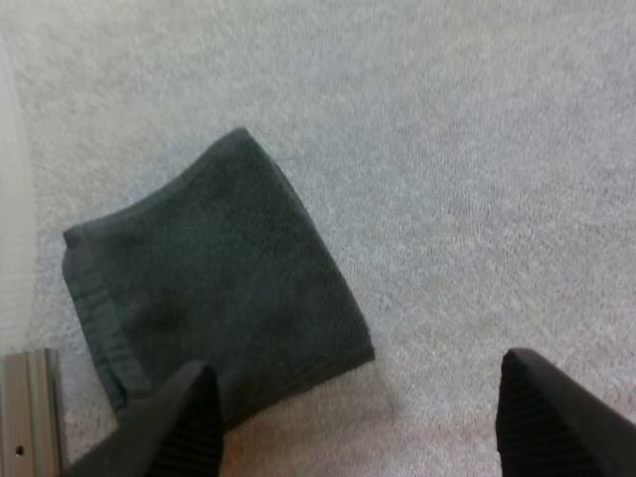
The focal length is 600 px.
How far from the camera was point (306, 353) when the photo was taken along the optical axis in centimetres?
34.6

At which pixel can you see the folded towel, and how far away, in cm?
(219,287), 36.1 cm

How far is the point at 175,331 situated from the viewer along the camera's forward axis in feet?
1.165

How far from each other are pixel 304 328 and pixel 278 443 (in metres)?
0.075

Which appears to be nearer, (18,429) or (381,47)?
(18,429)

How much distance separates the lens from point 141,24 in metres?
0.447

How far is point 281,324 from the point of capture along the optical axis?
1.145 feet

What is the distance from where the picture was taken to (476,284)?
383 mm

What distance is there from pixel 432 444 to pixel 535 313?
0.334 ft

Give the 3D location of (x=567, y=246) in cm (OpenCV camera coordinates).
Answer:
(15.0, -0.1, 38.5)

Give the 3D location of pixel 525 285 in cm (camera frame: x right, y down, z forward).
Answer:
(12.2, 2.3, 38.1)

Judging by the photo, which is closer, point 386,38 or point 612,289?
point 612,289

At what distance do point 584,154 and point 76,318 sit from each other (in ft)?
1.141

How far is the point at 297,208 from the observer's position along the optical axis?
356mm

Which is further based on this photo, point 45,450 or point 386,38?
point 386,38

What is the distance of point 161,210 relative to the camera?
374 mm

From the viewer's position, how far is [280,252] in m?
0.357

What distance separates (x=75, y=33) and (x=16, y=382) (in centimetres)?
25.2
